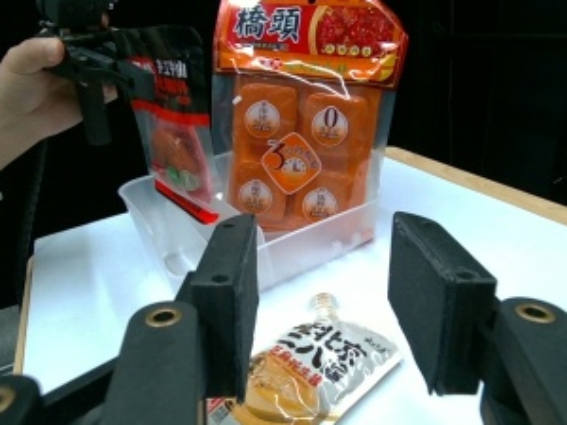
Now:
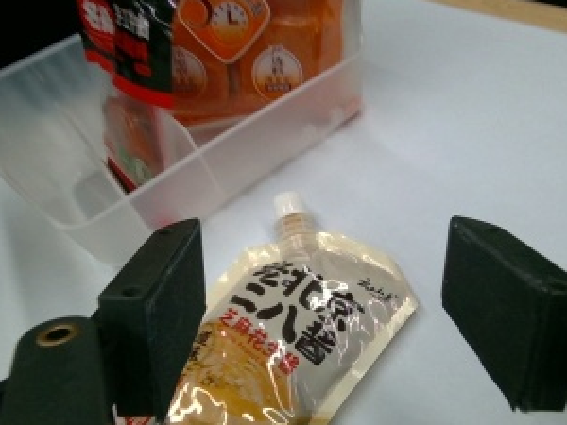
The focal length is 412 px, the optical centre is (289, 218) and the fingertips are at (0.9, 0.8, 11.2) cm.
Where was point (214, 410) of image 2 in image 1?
[263, 402]
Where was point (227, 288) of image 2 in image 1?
[275, 336]
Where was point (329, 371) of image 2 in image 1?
[341, 388]
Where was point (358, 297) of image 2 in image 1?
[363, 347]
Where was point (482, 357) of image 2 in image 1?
[412, 345]
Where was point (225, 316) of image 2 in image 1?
[274, 349]
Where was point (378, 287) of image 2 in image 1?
[377, 343]
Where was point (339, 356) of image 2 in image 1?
[348, 380]
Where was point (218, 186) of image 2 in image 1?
[272, 272]
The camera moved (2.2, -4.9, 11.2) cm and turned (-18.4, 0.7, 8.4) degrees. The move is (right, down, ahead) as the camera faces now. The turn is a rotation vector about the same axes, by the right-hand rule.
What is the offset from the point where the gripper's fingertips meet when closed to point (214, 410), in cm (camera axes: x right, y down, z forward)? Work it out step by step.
In image 1: (263, 402)
Lens distortion: small
Corrected for the turn = (263, 402) rotated by (18.4, -0.7, -8.4) degrees = (276, 261)
Shift in y = 261 − 410 = -149 px
Pixels from centre = 261 − 218 = 43 px
Depth = (focal length × move down − pixels from centre × move ahead) ÷ shift = (412 × (-4.9) − 43 × 11.2) ÷ (-149) = (-2018.8 − 481.6) ÷ (-149) = -2500.4 ÷ (-149) = 16.8 cm
Right of the camera = (x − centre x) × depth ÷ focal length = (214 − 289) × 16.8 ÷ 412 = -3.1 cm
Down from the camera = (y − centre y) × depth ÷ focal length = (410 − 218) × 16.8 ÷ 412 = 7.8 cm
From the fingertips = (right, down, depth) − fingertips = (-3.1, 7.8, 16.8) − (0.9, 0.8, 11.2) = (-4.0, 7.0, 5.6) cm
Between the fingers? no
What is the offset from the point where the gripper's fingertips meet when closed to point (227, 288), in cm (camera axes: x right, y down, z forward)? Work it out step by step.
In image 1: (275, 336)
Lens distortion: small
Corrected for the turn = (275, 336) rotated by (18.4, -0.7, -8.4) degrees = (278, 202)
Shift in y = 202 − 288 = -86 px
Pixels from centre = 202 − 218 = -16 px
Depth = (focal length × move down − pixels from centre × move ahead) ÷ shift = (412 × (-4.9) − (-16) × 11.2) ÷ (-86) = (-2018.8 − (-179.2)) ÷ (-86) = -1839.6 ÷ (-86) = 21.4 cm
Right of the camera = (x − centre x) × depth ÷ focal length = (227 − 289) × 21.4 ÷ 412 = -3.2 cm
Down from the camera = (y − centre y) × depth ÷ focal length = (288 − 218) × 21.4 ÷ 412 = 3.6 cm
From the fingertips = (right, down, depth) − fingertips = (-3.2, 3.6, 21.4) − (0.9, 0.8, 11.2) = (-4.1, 2.8, 10.2) cm
Between the fingers? no
